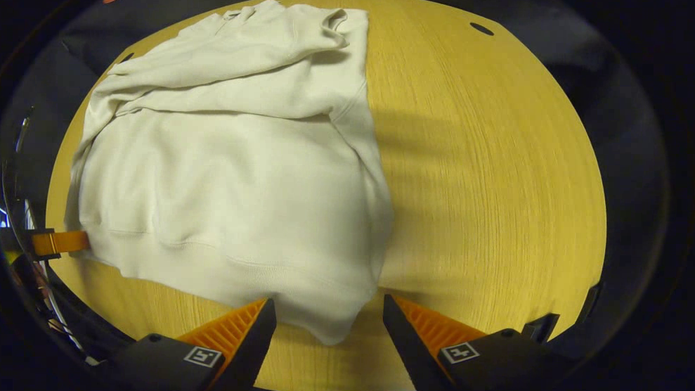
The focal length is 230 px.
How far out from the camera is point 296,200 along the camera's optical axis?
15.3cm

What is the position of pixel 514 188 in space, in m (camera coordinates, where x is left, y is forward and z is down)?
(-0.168, 0.180, -0.008)

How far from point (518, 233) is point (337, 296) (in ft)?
0.59

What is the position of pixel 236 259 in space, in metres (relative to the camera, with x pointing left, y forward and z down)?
(0.080, 0.143, 0.053)

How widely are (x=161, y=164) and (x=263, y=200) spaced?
0.11 m

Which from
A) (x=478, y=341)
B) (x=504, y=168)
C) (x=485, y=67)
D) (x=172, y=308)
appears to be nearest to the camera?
(x=478, y=341)

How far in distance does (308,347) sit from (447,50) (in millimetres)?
416

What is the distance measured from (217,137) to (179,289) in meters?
0.16

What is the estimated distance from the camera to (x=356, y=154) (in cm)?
17.0

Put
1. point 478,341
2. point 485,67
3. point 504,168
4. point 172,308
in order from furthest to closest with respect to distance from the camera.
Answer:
point 485,67
point 504,168
point 172,308
point 478,341

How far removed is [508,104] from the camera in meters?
0.21

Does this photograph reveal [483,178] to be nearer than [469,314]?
No

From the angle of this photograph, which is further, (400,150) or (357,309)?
(400,150)

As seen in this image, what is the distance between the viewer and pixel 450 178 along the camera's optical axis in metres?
0.18

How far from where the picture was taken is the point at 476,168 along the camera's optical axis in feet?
0.60

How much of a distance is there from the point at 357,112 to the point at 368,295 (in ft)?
0.53

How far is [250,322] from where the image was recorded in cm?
10.0

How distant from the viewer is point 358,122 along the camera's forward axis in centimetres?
17.6

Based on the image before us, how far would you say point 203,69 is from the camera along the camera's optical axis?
15.9 centimetres

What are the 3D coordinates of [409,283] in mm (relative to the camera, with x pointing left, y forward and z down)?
(-48, 155, 75)

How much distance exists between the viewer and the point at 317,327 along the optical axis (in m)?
0.14

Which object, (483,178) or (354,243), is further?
(483,178)

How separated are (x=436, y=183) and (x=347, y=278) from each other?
0.11m
